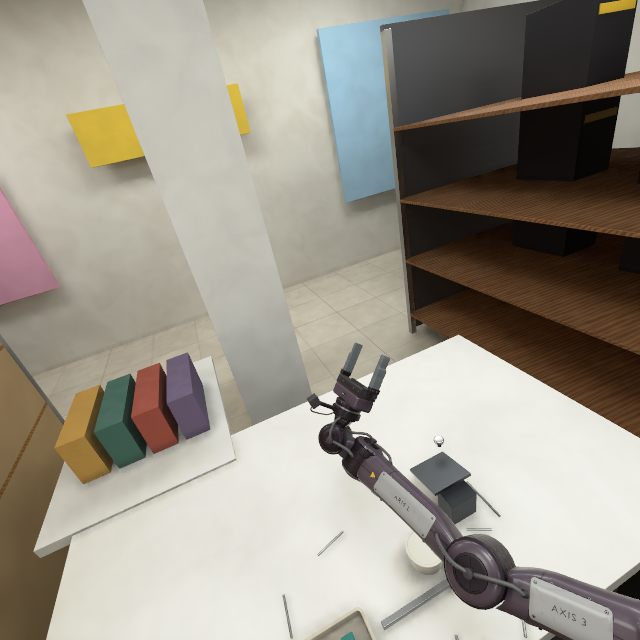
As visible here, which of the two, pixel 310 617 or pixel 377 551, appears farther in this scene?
pixel 377 551

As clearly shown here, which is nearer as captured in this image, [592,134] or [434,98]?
[592,134]

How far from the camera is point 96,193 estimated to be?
140.43 inches

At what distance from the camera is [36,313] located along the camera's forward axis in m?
3.762

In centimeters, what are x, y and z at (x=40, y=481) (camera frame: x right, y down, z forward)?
(-150.8, 87.1, 187.7)

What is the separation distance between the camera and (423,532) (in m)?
0.621

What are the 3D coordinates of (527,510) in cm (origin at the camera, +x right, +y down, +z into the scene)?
(55.3, 50.8, 92.8)

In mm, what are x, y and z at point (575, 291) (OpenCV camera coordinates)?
(1407, -157, 1917)

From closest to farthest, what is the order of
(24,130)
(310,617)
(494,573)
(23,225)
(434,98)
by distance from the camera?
(494,573), (310,617), (434,98), (24,130), (23,225)

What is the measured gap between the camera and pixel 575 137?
1.990 metres

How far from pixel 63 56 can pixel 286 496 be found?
4152mm

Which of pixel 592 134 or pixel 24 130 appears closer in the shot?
pixel 592 134

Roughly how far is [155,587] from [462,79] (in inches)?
126.38

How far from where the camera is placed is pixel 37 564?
1.645 meters

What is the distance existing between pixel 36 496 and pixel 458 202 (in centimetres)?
289.8

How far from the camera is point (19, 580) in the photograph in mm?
1514

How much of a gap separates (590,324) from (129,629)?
6.760ft

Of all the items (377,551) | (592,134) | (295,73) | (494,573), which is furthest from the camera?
(295,73)

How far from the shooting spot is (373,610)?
806 mm

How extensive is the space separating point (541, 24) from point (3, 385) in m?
3.564

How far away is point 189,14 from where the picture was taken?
1421 mm

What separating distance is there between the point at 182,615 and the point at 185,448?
58.0 centimetres

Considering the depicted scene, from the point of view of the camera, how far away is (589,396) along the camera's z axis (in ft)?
6.233
